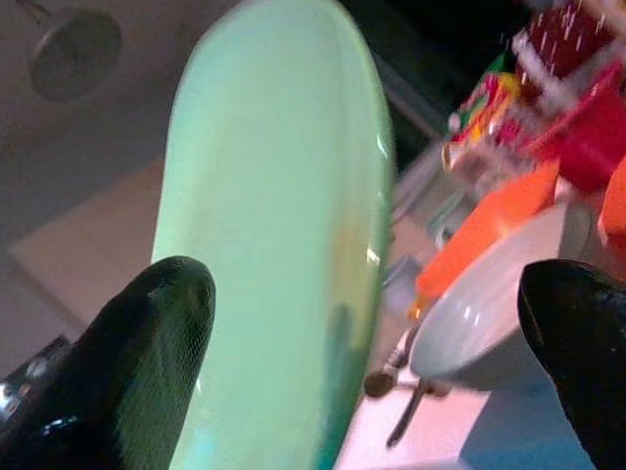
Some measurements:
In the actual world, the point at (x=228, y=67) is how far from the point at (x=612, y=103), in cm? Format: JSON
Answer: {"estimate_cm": 41.9}
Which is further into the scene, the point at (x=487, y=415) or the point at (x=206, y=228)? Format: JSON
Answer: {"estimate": "point at (x=487, y=415)"}
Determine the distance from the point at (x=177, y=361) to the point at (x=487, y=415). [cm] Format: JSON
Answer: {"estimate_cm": 30.4}
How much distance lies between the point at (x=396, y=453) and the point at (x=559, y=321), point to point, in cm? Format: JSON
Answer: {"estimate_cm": 36.4}
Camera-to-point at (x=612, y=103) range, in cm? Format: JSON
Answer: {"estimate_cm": 44.9}
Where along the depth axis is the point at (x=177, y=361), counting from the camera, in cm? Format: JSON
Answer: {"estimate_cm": 8.2}
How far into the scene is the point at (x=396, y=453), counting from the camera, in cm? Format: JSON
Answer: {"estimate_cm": 40.3}
